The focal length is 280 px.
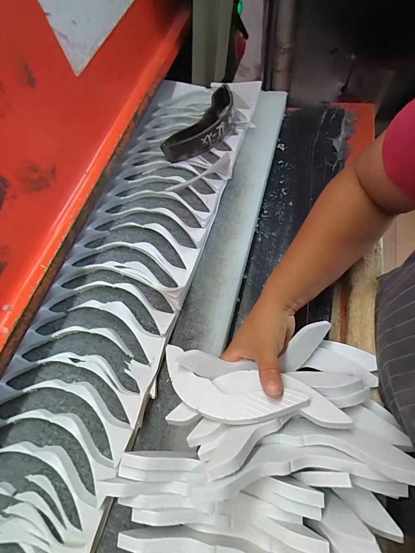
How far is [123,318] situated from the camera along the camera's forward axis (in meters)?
0.411

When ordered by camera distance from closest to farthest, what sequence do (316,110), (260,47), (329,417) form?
(329,417) → (316,110) → (260,47)

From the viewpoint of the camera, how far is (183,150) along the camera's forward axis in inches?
21.22

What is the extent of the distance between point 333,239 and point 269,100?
1.388 ft

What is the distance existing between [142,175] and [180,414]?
441 mm

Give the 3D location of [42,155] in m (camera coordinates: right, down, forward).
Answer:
(-0.214, -0.158, 0.370)

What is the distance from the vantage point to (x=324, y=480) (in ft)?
0.830

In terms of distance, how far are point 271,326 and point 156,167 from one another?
0.400 m

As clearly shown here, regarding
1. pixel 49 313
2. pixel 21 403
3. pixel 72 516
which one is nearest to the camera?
pixel 72 516

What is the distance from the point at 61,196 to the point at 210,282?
0.255 meters

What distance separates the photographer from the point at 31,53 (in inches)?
12.91

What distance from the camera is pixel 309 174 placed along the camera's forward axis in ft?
1.815

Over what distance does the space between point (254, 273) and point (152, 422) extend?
273mm

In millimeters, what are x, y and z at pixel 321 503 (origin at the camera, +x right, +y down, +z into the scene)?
(100, 200, 251)

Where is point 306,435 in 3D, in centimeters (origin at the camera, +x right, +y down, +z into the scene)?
(10.1, 16.2, 29.1)

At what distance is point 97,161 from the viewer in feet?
1.498

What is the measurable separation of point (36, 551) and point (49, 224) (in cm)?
39.2

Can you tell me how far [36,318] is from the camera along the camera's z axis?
434 mm

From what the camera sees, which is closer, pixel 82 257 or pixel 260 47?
pixel 82 257

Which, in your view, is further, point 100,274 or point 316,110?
point 316,110

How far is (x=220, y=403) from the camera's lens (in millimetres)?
311

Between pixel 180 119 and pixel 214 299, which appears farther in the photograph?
pixel 180 119

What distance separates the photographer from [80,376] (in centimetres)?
40.2
